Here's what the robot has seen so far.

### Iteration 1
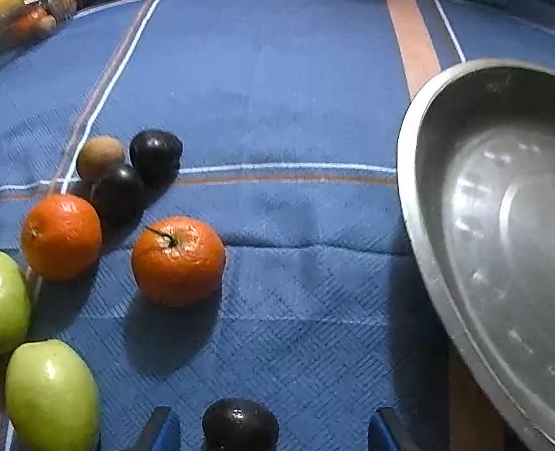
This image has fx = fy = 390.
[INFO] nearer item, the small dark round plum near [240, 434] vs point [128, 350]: The small dark round plum near [240, 434].

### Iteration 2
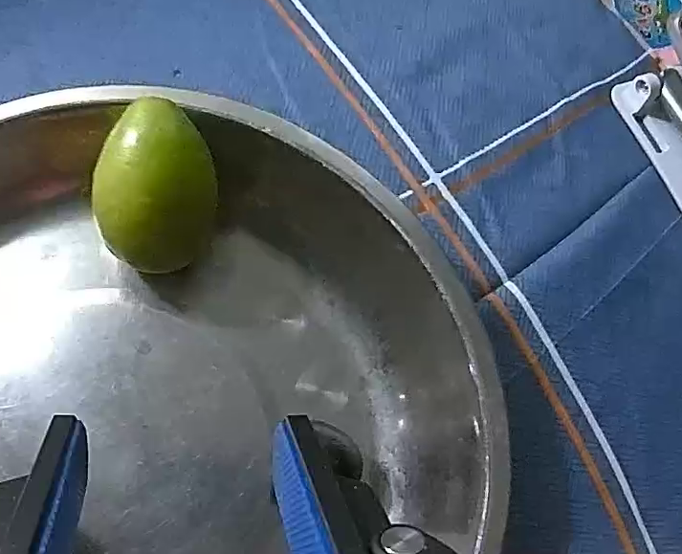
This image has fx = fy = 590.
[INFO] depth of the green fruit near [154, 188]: 15 cm.
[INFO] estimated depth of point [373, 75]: 24 cm.
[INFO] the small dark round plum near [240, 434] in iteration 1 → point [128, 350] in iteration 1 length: 6 cm.
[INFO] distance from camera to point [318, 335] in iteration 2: 19 cm.
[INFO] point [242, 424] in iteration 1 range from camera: 11 cm.
